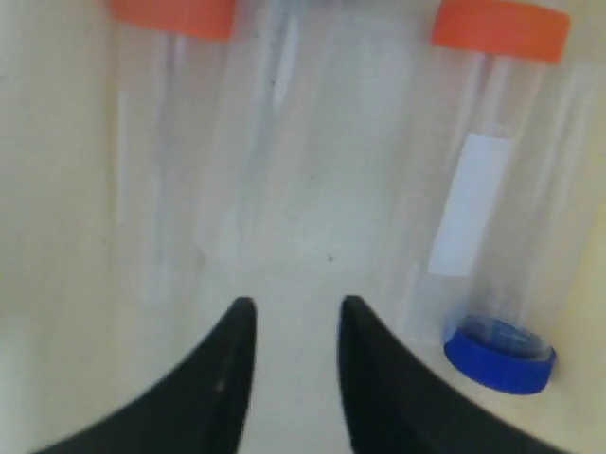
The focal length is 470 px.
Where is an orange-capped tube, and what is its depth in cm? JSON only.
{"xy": [469, 202], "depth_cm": 15.6}
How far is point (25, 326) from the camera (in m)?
0.182
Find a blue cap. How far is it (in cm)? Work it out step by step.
Location: (499, 357)
Edges: (486, 386), (511, 325)
Span in the image = sqrt((511 - 486)^2 + (386 - 325)^2) = 66 px
Real span: about 2.4 cm
Depth = focal length * real span / span in the image = 470 * 2.4 / 66 = 17.1 cm
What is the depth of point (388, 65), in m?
0.145
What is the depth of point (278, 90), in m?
0.149
